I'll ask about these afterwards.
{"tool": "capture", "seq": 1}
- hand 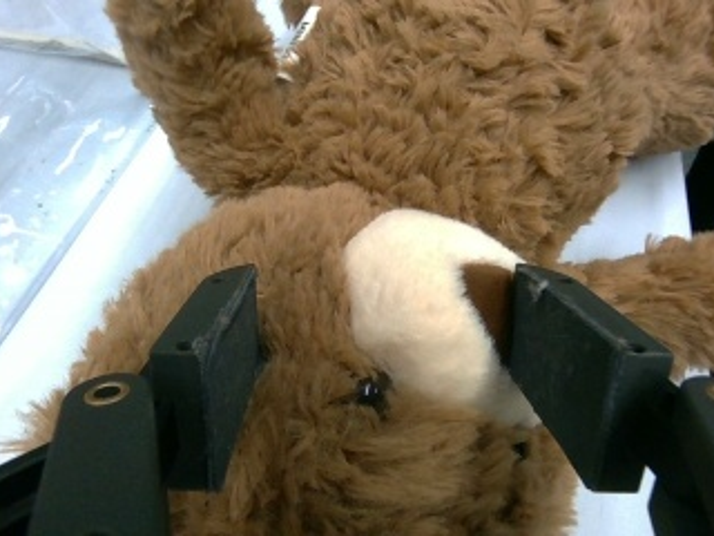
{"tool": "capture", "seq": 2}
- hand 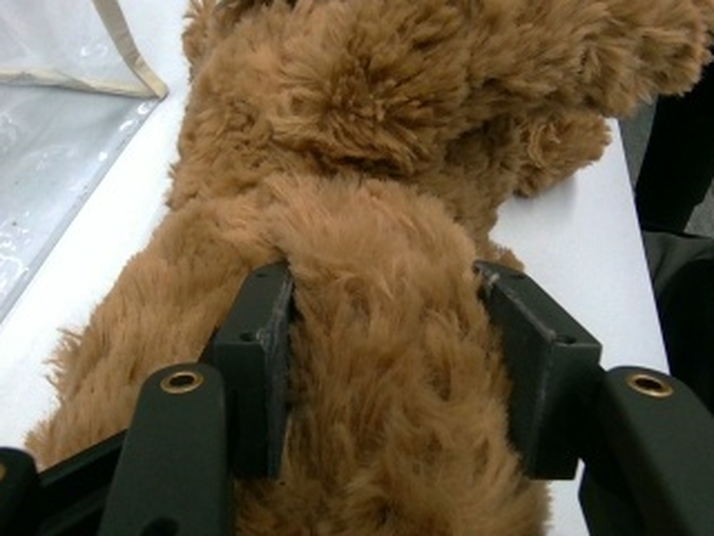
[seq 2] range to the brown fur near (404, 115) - 14.4 cm
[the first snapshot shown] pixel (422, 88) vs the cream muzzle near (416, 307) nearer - The cream muzzle near (416, 307)
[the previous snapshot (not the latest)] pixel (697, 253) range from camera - 13.5 cm
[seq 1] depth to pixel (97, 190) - 25.3 cm
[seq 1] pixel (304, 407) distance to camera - 10.1 cm
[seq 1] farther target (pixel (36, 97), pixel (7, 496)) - Pixel (36, 97)
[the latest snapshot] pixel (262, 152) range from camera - 15.2 cm
